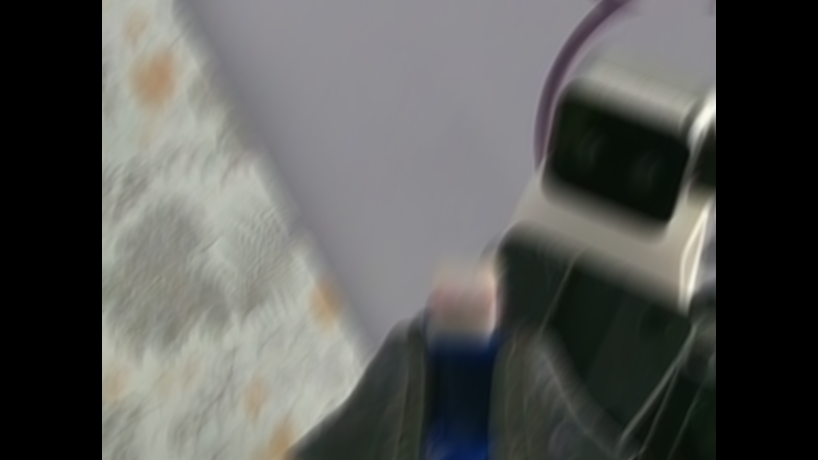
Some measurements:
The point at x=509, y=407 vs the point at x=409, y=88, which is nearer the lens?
It looks like the point at x=509, y=407 is nearer.
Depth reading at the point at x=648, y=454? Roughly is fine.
Depth: 10 inches.
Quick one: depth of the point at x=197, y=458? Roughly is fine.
23 inches.
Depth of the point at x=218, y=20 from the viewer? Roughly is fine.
33 inches.
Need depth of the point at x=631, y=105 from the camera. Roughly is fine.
The depth is 10 inches.
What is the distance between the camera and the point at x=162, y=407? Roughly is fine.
22 inches, roughly.
